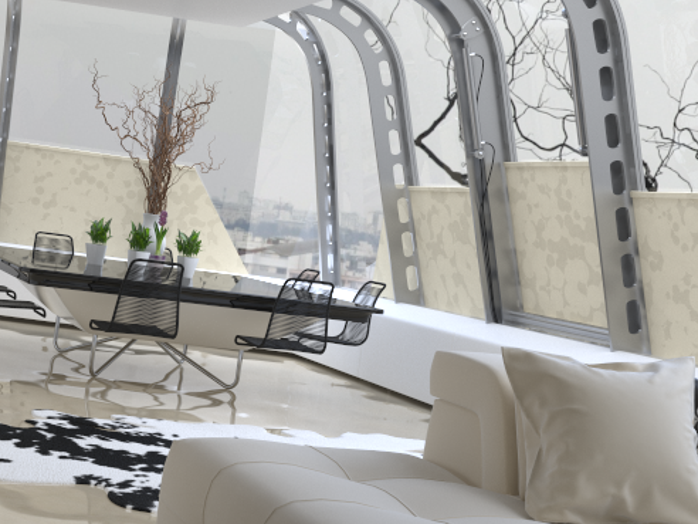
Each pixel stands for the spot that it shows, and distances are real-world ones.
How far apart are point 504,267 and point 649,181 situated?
5.67 ft

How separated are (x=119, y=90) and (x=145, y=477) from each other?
276 inches

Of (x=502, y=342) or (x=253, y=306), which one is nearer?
(x=253, y=306)

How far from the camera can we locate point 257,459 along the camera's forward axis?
150 inches

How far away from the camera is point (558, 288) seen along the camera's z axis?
9045mm

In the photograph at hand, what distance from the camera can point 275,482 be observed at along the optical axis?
3.52 m

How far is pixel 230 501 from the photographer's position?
11.6ft

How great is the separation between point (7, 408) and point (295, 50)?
5987 mm

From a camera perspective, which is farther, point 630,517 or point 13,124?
point 13,124

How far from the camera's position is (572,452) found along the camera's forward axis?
3668mm

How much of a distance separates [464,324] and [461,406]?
538cm

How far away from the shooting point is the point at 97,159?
12.1 meters

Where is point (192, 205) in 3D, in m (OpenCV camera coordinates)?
(-1.55, -0.56, 12.37)

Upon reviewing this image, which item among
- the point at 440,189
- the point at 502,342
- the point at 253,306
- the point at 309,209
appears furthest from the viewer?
the point at 309,209

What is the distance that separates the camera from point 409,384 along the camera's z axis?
9999 millimetres

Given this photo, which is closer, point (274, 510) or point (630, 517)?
point (274, 510)

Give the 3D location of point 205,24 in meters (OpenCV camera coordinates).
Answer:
(-1.36, -2.24, 11.76)

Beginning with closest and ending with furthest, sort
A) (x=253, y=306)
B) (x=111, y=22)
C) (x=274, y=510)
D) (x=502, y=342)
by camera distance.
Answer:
(x=274, y=510), (x=253, y=306), (x=502, y=342), (x=111, y=22)

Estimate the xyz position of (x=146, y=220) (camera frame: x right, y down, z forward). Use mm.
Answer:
(-1540, -313, 9496)

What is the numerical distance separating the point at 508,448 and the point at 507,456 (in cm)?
3

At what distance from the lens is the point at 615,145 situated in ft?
26.7

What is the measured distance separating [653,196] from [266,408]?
9.34ft

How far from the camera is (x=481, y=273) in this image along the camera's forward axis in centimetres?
950
